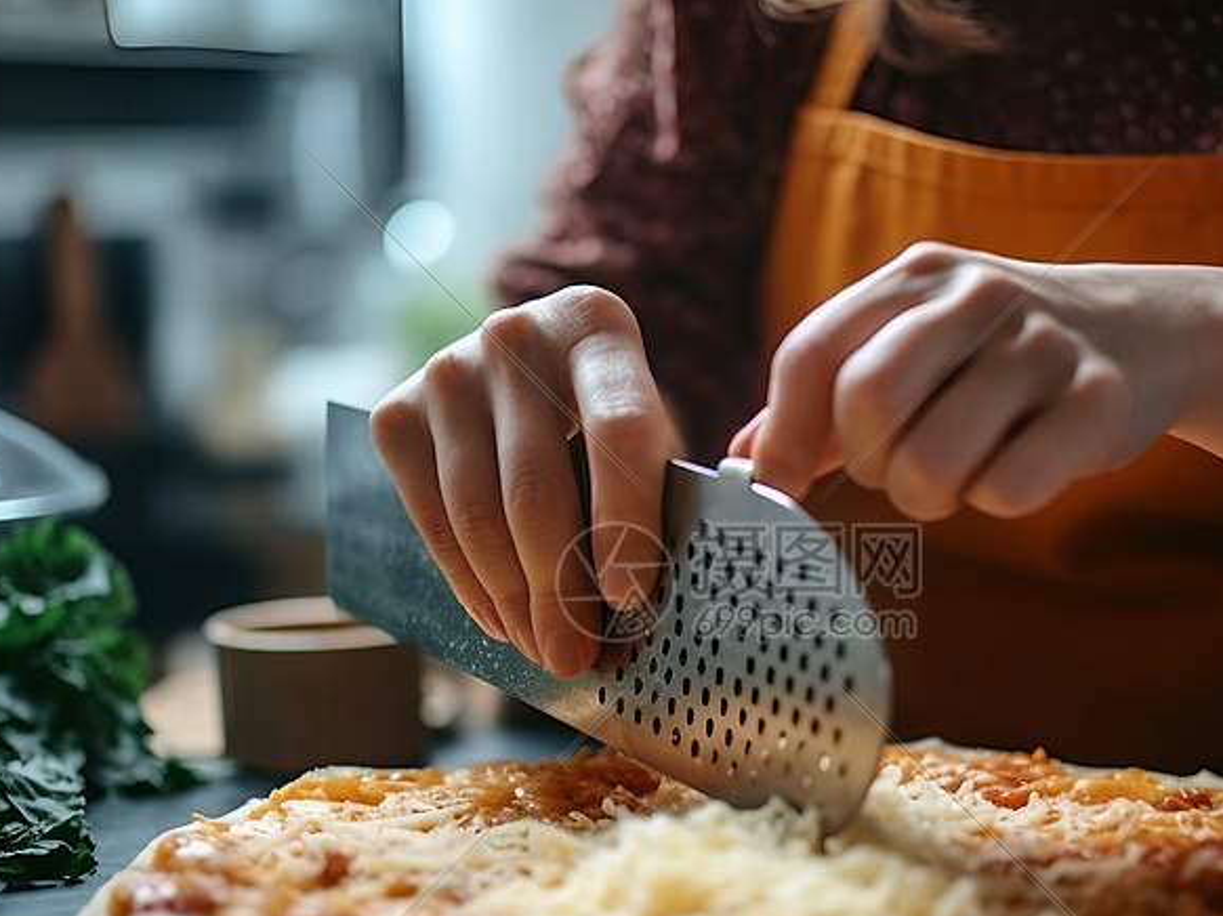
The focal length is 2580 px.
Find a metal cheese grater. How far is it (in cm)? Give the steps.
Location: (679, 660)
Edge pixels: (330, 526), (885, 706)
Apparent size = sqrt((885 - 330)^2 + (706 - 526)^2) = 583 px
Real size ≈ 14.6 cm
Distance = focal length * real size / apparent size = 2580 * 14.6 / 583 = 64.6 cm
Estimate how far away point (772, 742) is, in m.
0.64
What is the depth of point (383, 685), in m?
0.79
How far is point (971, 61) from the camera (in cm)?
83.4
